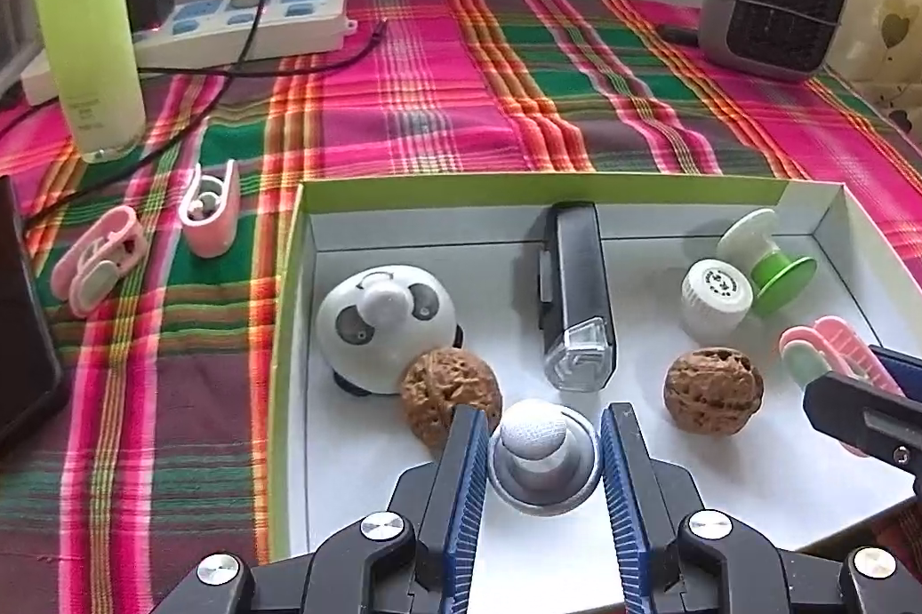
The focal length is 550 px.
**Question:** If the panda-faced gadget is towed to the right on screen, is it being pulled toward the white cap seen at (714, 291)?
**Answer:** yes

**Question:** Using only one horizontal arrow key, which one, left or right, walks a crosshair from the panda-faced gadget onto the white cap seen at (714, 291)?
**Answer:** right

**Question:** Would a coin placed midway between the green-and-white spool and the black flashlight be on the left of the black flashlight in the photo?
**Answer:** no

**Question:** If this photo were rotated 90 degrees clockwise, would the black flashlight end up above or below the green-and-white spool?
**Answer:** above

